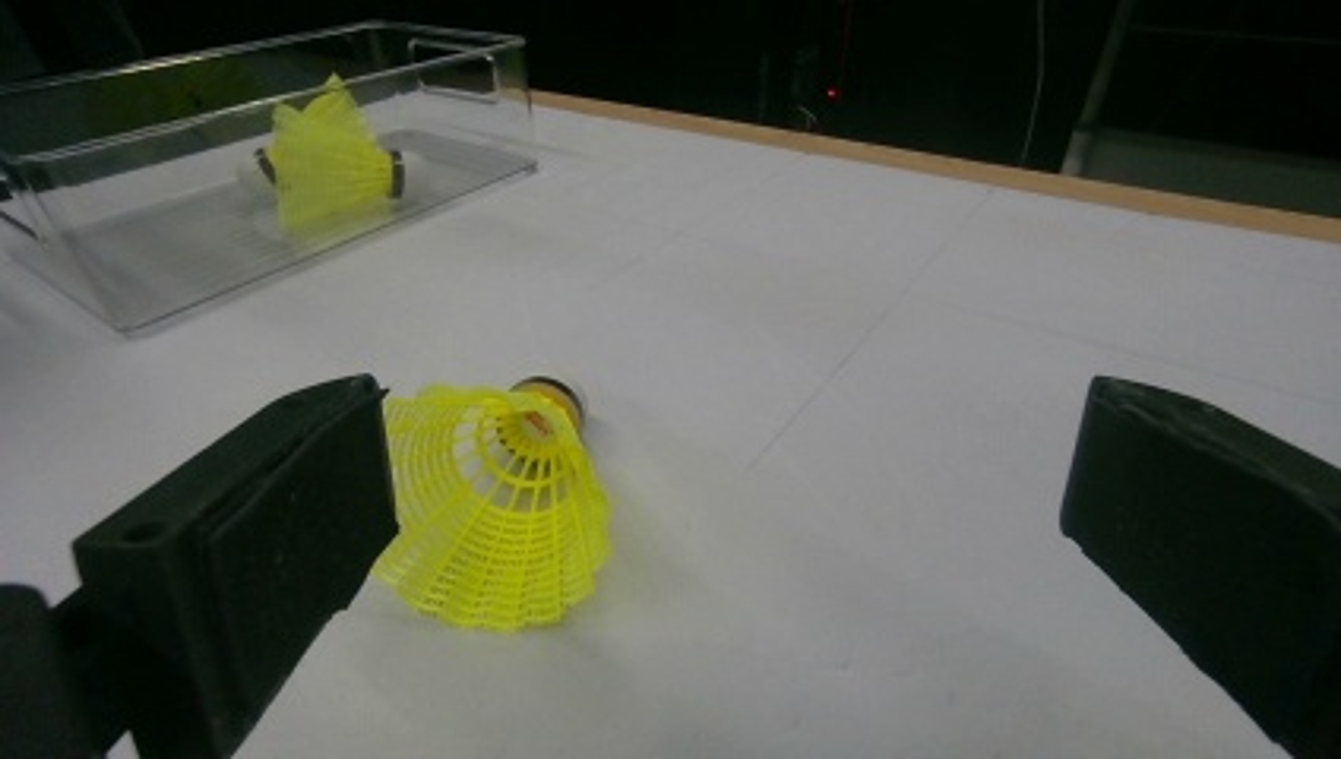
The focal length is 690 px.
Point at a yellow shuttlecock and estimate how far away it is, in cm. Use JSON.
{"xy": [494, 555], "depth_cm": 18.5}
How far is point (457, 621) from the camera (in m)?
0.170
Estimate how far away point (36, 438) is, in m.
0.236
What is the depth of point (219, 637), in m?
0.057
